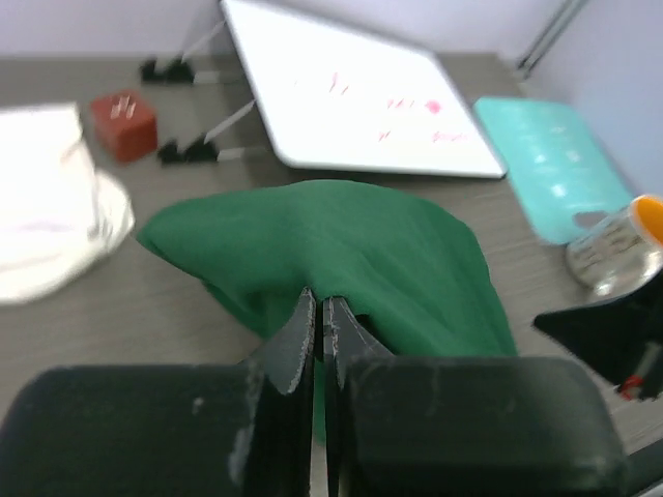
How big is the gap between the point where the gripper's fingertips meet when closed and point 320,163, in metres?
0.308

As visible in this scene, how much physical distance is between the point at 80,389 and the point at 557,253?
0.659 metres

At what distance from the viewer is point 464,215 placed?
58.3 cm

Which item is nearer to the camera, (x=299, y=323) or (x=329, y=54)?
(x=299, y=323)

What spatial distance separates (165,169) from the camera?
50.6cm

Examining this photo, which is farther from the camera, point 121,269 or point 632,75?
point 632,75

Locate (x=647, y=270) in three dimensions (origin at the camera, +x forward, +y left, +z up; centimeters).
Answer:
(48.9, -38.4, -2.4)

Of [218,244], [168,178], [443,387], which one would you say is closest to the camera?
[443,387]

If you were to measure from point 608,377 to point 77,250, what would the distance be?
1.580 feet

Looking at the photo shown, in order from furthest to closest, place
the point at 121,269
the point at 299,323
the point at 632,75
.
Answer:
the point at 632,75
the point at 121,269
the point at 299,323

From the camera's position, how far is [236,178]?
524 mm

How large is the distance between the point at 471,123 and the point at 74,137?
1.877ft

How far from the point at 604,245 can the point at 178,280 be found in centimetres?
53.7

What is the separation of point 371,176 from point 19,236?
41.2cm

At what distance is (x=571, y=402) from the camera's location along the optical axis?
0.033 m

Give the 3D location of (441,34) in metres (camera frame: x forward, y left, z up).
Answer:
(0.742, -0.201, 0.398)

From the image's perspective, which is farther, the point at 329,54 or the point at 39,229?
the point at 329,54

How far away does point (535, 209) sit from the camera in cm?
62.0

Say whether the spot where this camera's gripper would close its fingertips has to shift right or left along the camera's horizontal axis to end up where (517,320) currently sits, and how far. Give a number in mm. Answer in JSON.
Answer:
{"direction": "right", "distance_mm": 240}

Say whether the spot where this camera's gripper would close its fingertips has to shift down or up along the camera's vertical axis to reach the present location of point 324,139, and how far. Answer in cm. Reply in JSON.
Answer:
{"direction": "up", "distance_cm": 14.4}

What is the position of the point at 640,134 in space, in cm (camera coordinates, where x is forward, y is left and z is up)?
(69.6, -53.4, 20.2)

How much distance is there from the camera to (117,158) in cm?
48.1

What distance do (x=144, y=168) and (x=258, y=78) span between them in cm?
18.0

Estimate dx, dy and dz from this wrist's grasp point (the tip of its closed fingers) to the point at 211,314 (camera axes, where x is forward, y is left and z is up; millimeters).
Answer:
(287, 126, -50)

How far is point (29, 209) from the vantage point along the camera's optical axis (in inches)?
16.27

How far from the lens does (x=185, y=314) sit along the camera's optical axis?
42.9 centimetres

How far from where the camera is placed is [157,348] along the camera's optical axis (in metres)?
0.407
